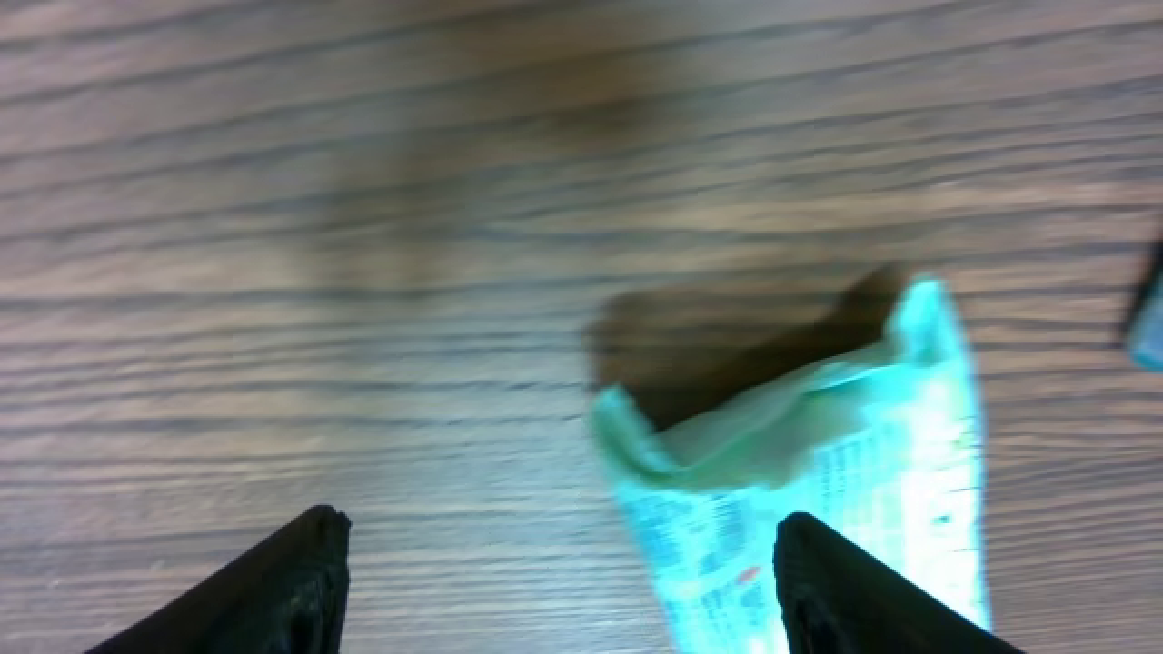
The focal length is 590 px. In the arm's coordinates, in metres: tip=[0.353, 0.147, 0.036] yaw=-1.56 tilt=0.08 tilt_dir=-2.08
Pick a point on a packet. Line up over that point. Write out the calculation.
Packet: at (845, 444)
Going straight down, the gripper lands at: (564, 395)
Gap right in the image ≈ 0.051 m
Gap up in the image ≈ 0.005 m (measured in the arm's xy plane; from this camera angle, the point appears below the landing spot)
Image right, in the arm's axes = (cos(yaw), sin(yaw)) = (cos(-1.56), sin(-1.56)) = (0.011, -1.000)
Image up, in the arm's axes = (-sin(yaw), cos(yaw)) = (1.000, 0.011)
Move = gap right × image right + gap up × image up = 0.051 × (0.011, -1.000) + 0.005 × (1.000, 0.011) = (0.006, -0.051) m
Target = tip + move = (0.353, 0.147) + (0.006, -0.051) = (0.359, 0.096) m
Distance to move = √(0.006² + (-0.051)²) = 0.051 m
Lined up before moving (within 0.02 m)? 0.051 ≥ 0.02, so no
